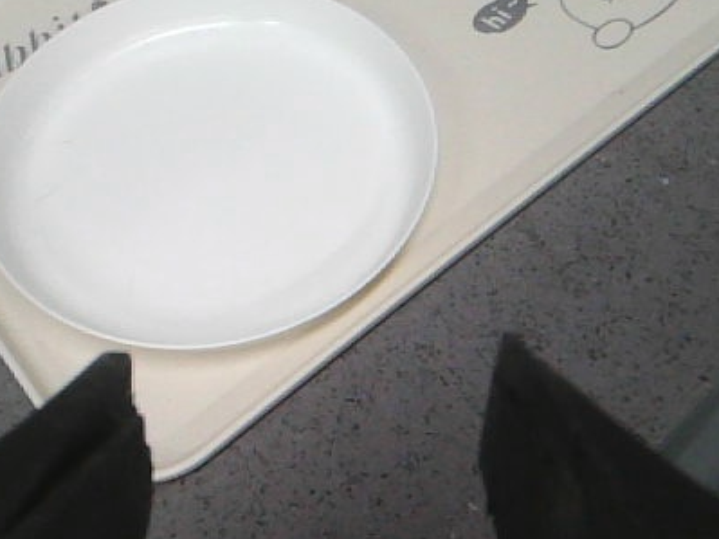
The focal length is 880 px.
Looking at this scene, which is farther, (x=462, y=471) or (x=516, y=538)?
(x=462, y=471)

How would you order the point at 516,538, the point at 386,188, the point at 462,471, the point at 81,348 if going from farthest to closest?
1. the point at 386,188
2. the point at 81,348
3. the point at 462,471
4. the point at 516,538

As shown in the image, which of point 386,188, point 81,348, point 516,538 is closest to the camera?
point 516,538

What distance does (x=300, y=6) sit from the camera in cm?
39.2

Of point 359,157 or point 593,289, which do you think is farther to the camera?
point 359,157

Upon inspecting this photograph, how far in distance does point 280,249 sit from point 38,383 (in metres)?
0.100

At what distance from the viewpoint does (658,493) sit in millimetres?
85

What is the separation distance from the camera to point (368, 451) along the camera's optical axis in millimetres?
308

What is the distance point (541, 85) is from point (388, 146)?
77 millimetres

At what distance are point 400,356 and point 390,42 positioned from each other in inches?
5.45

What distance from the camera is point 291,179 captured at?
1.181ft

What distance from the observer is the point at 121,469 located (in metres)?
0.104

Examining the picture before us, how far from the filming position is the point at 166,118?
0.376 m

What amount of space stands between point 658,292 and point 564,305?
0.036m

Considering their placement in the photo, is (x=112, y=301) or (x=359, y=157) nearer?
(x=112, y=301)

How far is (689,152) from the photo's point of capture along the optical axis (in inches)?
14.59

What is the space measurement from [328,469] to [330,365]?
3.8cm

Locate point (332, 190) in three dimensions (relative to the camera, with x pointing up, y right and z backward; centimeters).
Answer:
(3.2, -1.1, -35.7)

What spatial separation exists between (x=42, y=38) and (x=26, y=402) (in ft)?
0.592

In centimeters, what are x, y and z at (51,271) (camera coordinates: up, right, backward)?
(-0.1, -11.9, -33.8)

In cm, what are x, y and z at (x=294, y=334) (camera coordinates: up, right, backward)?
(-2.4, -2.4, -32.8)

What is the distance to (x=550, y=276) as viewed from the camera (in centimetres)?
34.2

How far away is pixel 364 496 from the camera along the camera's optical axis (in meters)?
0.301
